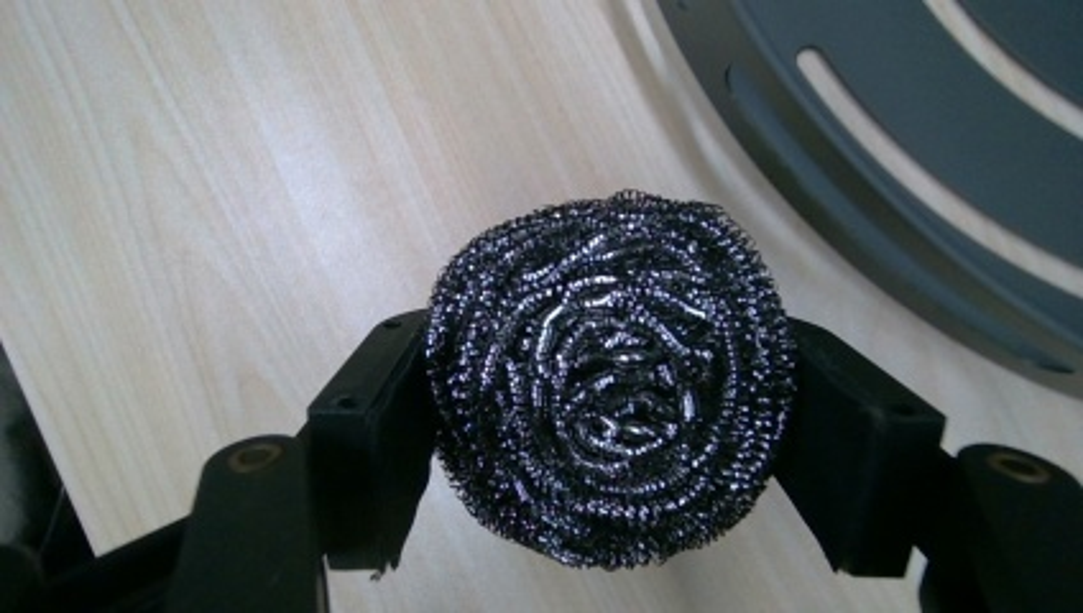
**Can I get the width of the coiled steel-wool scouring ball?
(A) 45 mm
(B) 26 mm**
A

